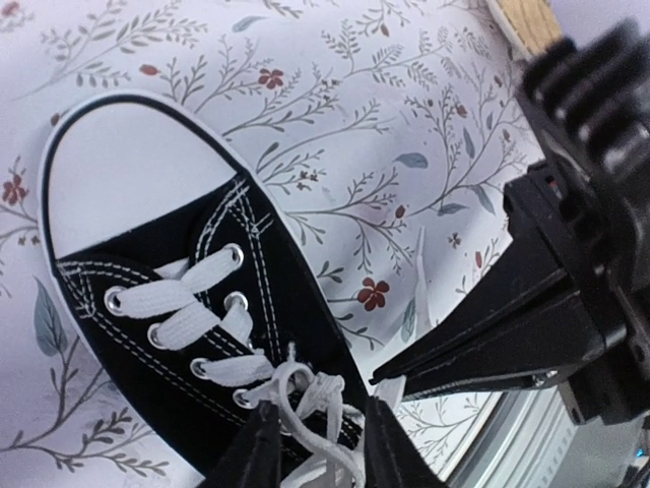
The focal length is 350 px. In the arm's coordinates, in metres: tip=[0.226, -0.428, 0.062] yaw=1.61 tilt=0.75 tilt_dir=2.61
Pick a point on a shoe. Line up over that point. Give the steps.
Shoe: pixel (186, 285)
Spot straight below the gripper: (323, 415)
Error right in the image: about -0.038 m
Error up in the image: about 0.039 m
Image right, in the arm's axes = (cos(yaw), sin(yaw)) = (cos(1.61), sin(1.61)) = (-0.039, 0.999)
Image up, in the arm's axes = (-sin(yaw), cos(yaw)) = (-0.999, -0.039)
Move = error right * image right + error up * image up = -0.038 * (-0.039, 0.999) + 0.039 * (-0.999, -0.039) = (-0.037, -0.039) m
Goal = tip + move = (0.226, -0.428) + (-0.037, -0.039) = (0.189, -0.467) m
Length of the move = sqrt((-0.037)^2 + (-0.039)^2) = 0.054 m
Lined up already (within 0.02 m)? 0.054 >= 0.02, so no
